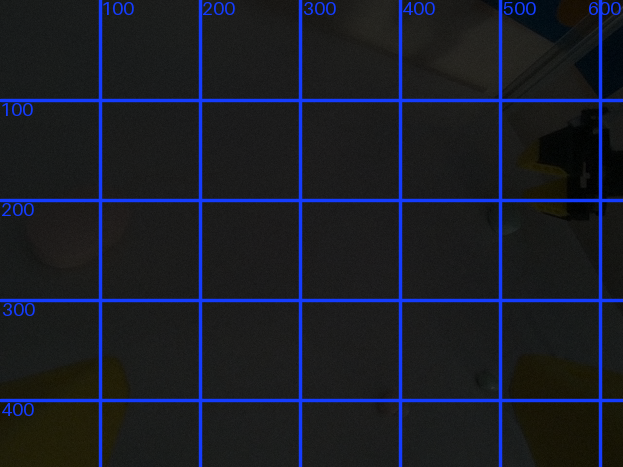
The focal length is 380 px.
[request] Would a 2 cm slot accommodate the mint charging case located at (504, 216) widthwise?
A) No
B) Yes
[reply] A
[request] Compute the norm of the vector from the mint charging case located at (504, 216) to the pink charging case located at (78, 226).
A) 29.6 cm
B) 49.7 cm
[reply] B
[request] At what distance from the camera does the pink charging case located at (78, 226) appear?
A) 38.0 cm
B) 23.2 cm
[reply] B
